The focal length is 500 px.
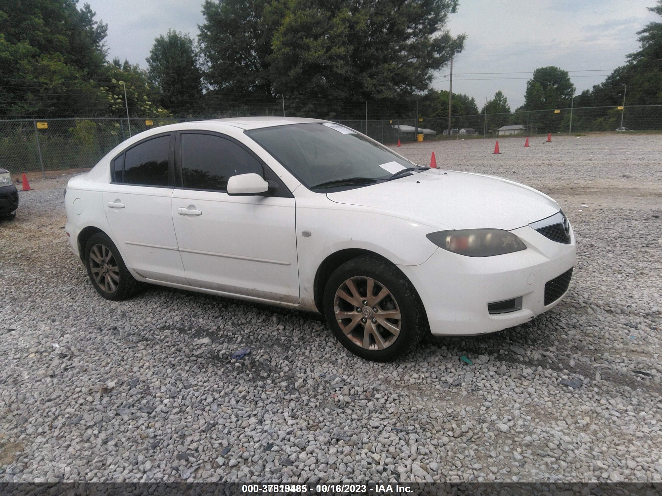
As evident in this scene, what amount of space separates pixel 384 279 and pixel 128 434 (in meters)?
1.76

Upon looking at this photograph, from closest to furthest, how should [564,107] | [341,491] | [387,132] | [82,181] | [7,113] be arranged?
1. [341,491]
2. [82,181]
3. [7,113]
4. [387,132]
5. [564,107]

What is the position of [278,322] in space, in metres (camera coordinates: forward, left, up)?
(4.25, 0.45, -0.64)

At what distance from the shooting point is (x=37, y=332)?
14.3 ft

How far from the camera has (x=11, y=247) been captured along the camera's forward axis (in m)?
7.64

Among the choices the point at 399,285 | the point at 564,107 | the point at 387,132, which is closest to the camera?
the point at 399,285

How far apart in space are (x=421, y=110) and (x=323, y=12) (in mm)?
10961

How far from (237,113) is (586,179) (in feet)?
92.6

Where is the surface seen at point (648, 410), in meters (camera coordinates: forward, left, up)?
(2.74, -1.75, -0.89)

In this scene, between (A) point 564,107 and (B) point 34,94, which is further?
(A) point 564,107

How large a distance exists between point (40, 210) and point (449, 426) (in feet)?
36.1

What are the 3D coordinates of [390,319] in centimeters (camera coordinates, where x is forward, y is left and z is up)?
(328, -39, -47)

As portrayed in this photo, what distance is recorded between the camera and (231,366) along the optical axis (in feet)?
11.7

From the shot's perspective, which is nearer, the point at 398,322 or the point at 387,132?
the point at 398,322

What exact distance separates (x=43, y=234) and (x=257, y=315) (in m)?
5.91

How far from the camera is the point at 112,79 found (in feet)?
94.0

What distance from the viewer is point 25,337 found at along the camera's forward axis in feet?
14.0

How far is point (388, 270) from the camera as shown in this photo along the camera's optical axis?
318 centimetres

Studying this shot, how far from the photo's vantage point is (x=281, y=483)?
2396 mm

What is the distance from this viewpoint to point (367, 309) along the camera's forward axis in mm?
3322

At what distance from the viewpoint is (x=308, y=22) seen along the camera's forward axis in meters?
35.1

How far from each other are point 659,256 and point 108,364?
5.48 m

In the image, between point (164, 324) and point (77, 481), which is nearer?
point (77, 481)
